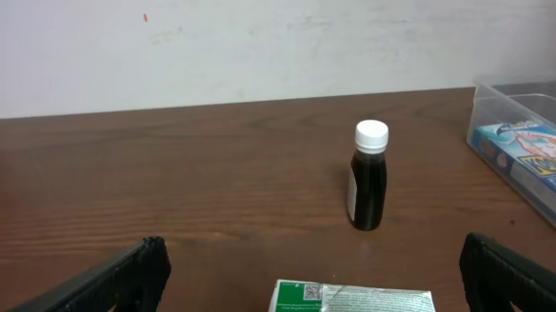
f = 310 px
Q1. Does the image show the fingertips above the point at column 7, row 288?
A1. Yes.

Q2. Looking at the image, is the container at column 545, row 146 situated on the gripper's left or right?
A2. Right.

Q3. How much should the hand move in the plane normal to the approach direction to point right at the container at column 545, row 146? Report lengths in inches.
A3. Right: 9.9 inches / down: 2.9 inches.

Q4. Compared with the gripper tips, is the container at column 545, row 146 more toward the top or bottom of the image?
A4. Top.

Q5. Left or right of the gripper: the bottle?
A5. Right.

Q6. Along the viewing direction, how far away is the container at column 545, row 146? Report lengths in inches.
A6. 12.7 inches.

